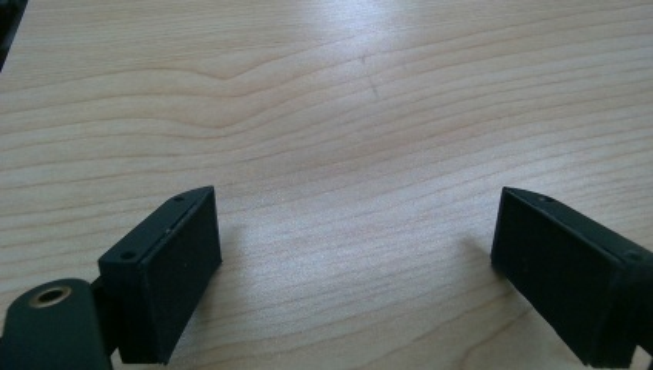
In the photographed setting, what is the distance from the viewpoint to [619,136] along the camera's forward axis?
0.122 metres

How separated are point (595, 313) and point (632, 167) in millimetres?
84

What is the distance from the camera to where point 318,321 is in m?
0.093

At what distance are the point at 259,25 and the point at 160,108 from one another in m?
0.059

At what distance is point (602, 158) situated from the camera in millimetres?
117

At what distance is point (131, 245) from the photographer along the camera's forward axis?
2.43 inches

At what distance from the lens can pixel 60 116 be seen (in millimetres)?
126

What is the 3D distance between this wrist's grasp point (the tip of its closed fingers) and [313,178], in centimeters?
1.7

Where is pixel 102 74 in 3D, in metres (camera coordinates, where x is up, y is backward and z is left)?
(0.045, -0.136, 0.092)

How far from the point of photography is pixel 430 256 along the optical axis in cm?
10.1

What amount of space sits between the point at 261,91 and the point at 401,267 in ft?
0.277

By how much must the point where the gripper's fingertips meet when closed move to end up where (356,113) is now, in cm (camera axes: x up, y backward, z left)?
(3.5, -1.3, -0.2)

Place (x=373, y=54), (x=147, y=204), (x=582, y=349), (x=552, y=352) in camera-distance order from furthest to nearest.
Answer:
1. (x=373, y=54)
2. (x=147, y=204)
3. (x=552, y=352)
4. (x=582, y=349)

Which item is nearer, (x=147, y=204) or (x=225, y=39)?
(x=147, y=204)

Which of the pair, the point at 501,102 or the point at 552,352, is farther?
the point at 501,102

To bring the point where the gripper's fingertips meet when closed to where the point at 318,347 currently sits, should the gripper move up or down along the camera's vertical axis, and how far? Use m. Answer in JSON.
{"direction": "down", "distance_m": 0.036}

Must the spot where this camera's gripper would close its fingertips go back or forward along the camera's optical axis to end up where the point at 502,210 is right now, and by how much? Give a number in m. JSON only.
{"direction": "back", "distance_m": 0.029}

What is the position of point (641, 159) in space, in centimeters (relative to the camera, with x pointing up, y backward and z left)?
(0.9, -11.7, -11.1)

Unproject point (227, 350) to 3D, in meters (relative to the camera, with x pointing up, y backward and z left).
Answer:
(-0.044, -0.089, 0.027)

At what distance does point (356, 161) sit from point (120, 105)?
9.4cm

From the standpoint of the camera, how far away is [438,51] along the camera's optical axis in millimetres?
143

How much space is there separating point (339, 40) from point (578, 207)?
0.362 ft

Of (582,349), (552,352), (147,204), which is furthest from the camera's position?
(147,204)

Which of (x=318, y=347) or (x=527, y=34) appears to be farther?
(x=527, y=34)

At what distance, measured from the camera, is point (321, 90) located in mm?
132

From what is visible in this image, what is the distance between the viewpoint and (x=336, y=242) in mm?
103
